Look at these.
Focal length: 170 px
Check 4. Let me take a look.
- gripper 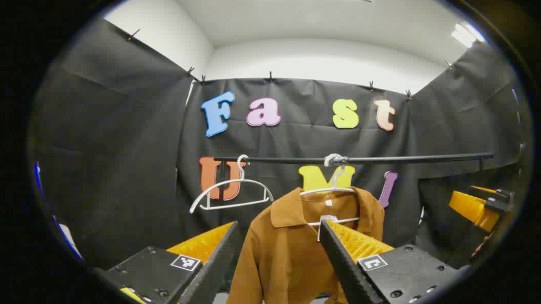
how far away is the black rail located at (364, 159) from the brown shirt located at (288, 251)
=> My estimate is 28.1 centimetres.
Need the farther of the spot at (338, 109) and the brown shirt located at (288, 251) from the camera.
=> The spot at (338, 109) is further away.
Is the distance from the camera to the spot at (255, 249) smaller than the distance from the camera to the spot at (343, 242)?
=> No.
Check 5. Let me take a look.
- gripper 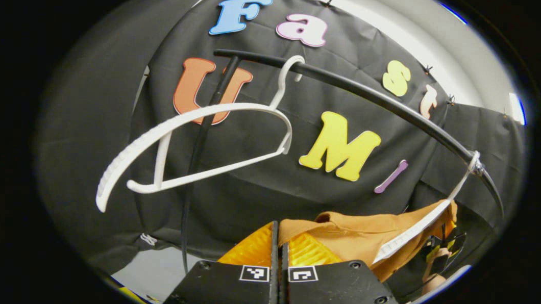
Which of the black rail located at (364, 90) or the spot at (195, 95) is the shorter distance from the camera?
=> Going with the black rail located at (364, 90).
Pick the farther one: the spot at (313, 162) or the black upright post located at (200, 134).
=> The spot at (313, 162) is the more distant one.
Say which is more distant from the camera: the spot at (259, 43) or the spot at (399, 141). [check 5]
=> It would be the spot at (399, 141).
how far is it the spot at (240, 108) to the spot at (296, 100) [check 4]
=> Around 37.5 centimetres.
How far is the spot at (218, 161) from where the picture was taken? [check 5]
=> Depth: 65.2 centimetres.
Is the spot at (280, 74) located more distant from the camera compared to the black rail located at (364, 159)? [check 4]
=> Yes.
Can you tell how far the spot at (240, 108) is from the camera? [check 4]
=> Close to 105.7 centimetres.
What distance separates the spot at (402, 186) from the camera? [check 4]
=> The depth is 75.5 centimetres.
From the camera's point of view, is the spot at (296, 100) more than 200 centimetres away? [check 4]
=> No.
